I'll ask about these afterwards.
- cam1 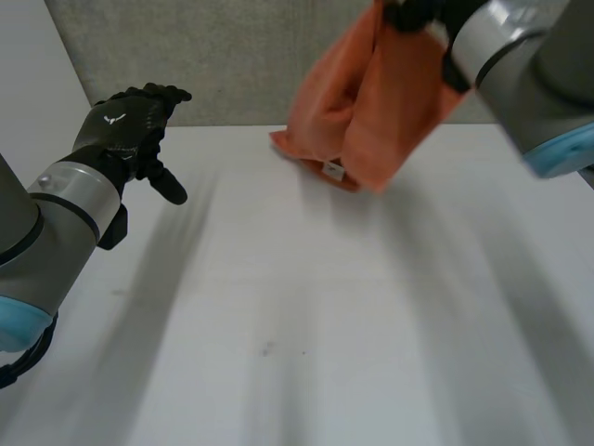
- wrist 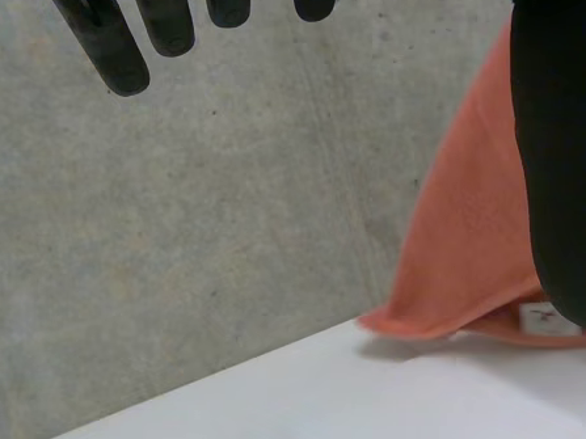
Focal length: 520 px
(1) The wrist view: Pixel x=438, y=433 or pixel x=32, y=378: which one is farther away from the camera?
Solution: Farther: pixel x=32, y=378
